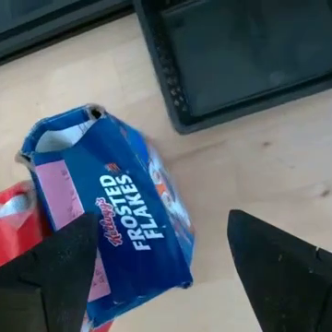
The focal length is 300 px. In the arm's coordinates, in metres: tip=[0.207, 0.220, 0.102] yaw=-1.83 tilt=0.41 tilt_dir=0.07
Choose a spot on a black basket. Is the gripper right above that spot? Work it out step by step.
Black basket: pixel (268, 46)
Spot straight below the gripper: (161, 221)
Gap right in the image ≈ 0.069 m
Gap up in the image ≈ 0.105 m
Image right, in the arm's axes = (cos(yaw), sin(yaw)) = (cos(-1.83), sin(-1.83)) = (-0.256, -0.967)
Image up, in the arm's axes = (-sin(yaw), cos(yaw)) = (0.967, -0.256)
Move = gap right * image right + gap up * image up = 0.069 * (-0.256, -0.967) + 0.105 * (0.967, -0.256) = (0.084, -0.094) m
New position = tip + move = (0.207, 0.220) + (0.084, -0.094) = (0.291, 0.126) m
Distance to move = sqrt(0.084^2 + (-0.094)^2) = 0.126 m
Lined up (within 0.02 m)? 0.126 >= 0.02, so no
